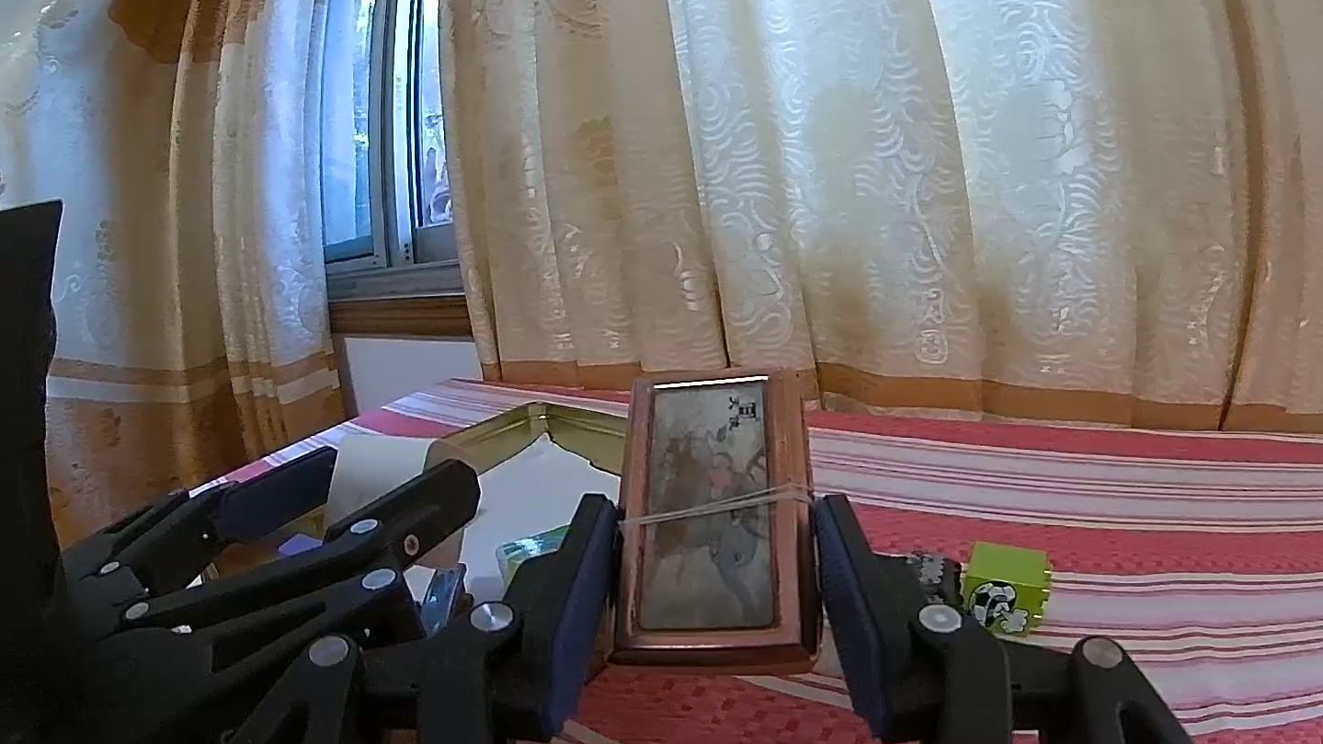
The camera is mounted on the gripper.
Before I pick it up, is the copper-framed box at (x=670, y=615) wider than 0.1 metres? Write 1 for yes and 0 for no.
0
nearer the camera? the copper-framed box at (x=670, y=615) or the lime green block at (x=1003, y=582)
copper-framed box
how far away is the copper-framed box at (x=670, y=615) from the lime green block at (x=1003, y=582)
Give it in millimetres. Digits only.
185
